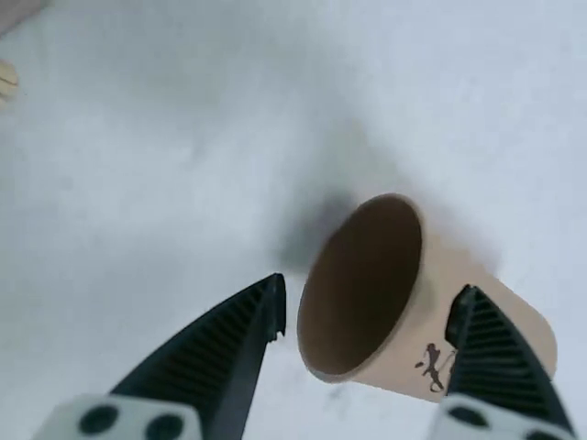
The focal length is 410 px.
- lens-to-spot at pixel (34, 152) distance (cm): 17.4
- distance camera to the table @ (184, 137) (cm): 17.6
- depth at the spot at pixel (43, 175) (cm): 17.8
